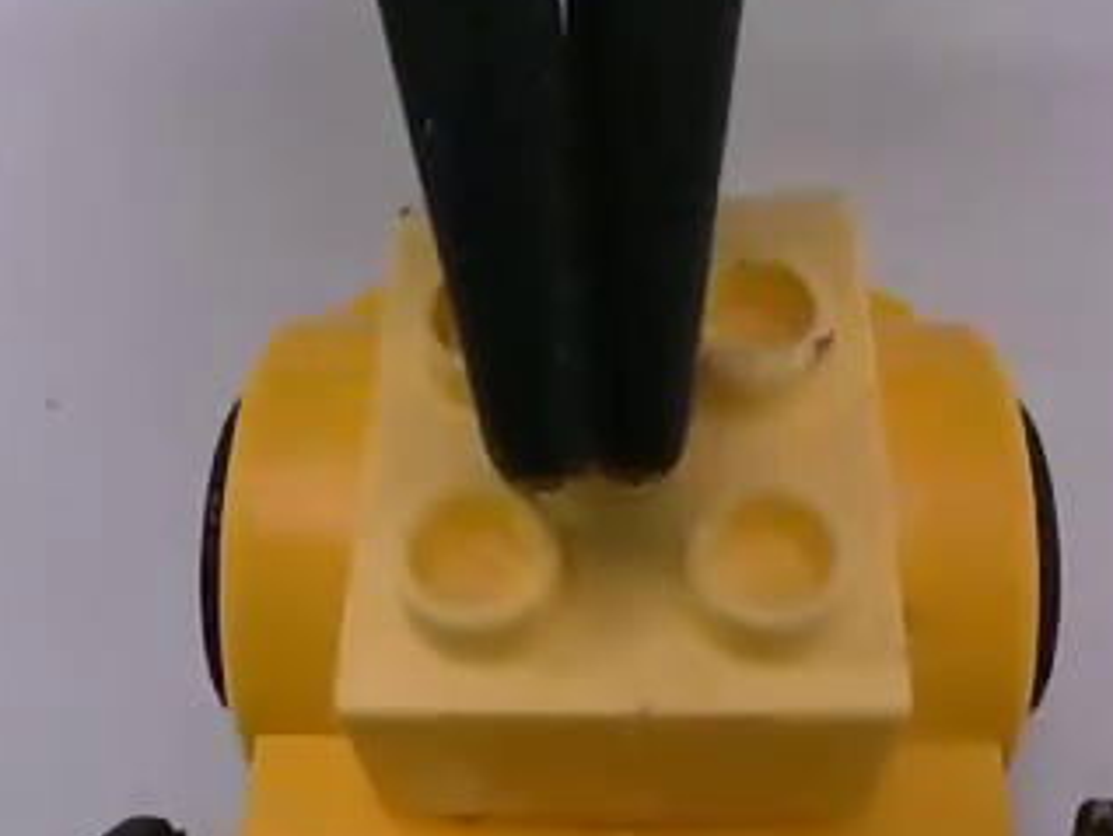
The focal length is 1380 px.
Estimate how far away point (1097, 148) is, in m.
0.16
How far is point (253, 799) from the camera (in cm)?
9.0
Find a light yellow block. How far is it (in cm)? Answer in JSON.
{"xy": [670, 652], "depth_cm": 7.6}
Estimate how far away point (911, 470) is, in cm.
9.1
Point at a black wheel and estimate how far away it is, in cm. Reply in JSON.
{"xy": [211, 652], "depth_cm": 9.8}
